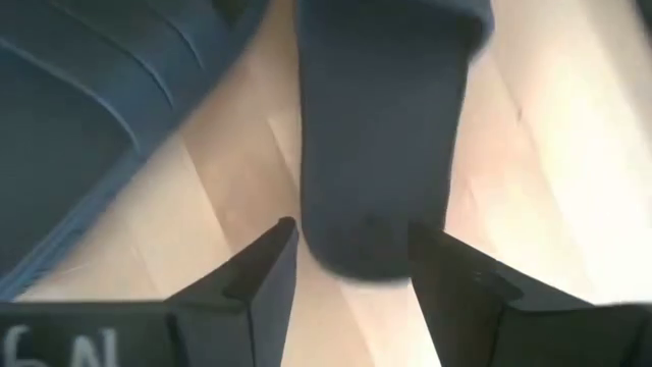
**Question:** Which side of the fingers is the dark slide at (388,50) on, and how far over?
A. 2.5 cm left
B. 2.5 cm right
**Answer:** B

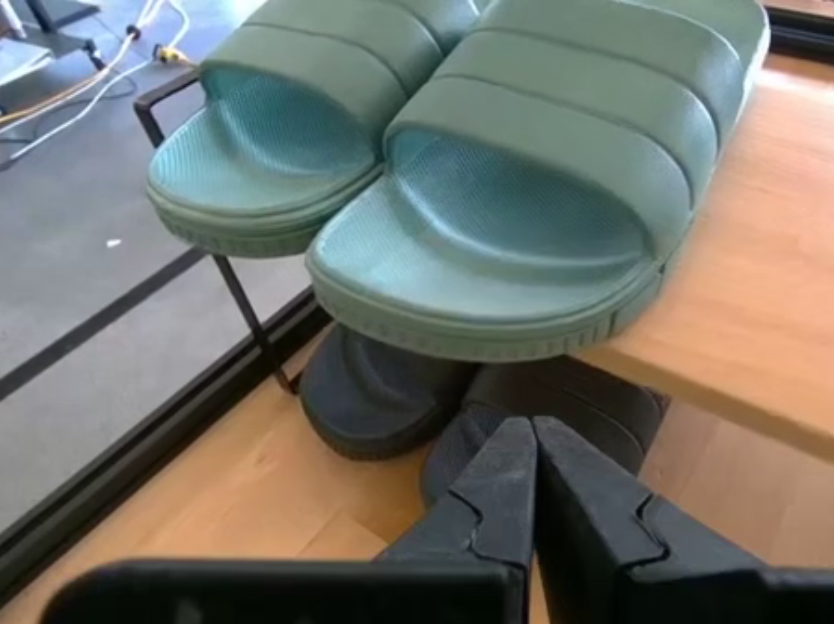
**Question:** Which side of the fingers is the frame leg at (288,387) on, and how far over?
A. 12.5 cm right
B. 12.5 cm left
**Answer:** B

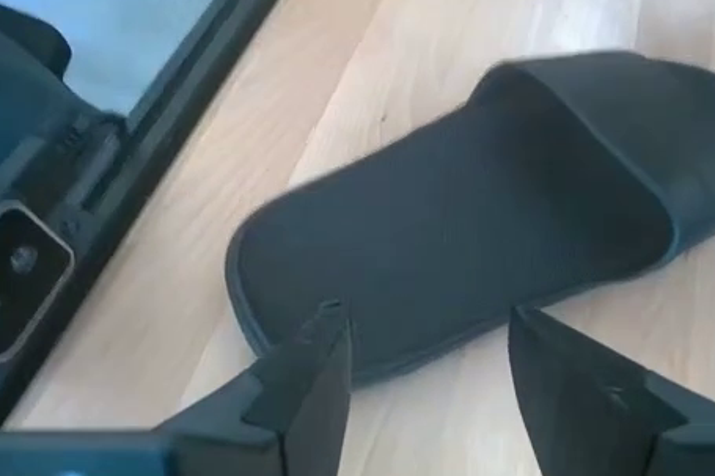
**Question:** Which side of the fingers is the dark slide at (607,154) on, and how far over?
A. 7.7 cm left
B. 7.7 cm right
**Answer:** B

